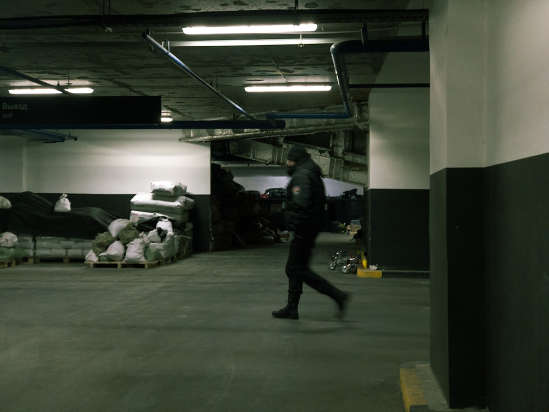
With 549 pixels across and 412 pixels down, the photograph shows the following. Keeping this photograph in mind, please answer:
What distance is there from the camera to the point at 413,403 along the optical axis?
3.04m

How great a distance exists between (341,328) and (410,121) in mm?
5403

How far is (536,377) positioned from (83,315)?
5.04 m

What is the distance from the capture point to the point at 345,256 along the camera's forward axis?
35.8ft

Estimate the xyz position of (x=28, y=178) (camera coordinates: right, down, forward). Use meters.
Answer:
(-6.57, -0.73, 14.73)

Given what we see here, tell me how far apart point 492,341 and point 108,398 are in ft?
7.52

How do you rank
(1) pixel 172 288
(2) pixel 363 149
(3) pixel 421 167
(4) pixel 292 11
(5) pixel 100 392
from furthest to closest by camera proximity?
(2) pixel 363 149, (3) pixel 421 167, (1) pixel 172 288, (4) pixel 292 11, (5) pixel 100 392

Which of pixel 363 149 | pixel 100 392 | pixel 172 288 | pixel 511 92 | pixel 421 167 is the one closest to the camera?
pixel 511 92

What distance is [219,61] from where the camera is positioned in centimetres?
863

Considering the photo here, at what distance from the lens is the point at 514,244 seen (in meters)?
2.43

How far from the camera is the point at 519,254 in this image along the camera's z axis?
238cm

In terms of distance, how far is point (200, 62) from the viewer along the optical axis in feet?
28.8

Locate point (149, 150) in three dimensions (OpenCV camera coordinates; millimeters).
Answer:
(-3291, -1468, 14516)

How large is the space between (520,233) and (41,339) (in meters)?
4.24

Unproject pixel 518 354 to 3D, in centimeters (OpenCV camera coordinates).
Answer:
(106, 65, 239)

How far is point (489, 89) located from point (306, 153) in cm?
297

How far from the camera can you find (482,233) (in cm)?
293

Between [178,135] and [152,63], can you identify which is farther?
[178,135]

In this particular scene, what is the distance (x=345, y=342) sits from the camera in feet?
15.8

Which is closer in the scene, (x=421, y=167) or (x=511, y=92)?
(x=511, y=92)

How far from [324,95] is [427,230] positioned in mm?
3924

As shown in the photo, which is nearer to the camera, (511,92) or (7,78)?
(511,92)

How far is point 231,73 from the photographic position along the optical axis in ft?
31.1
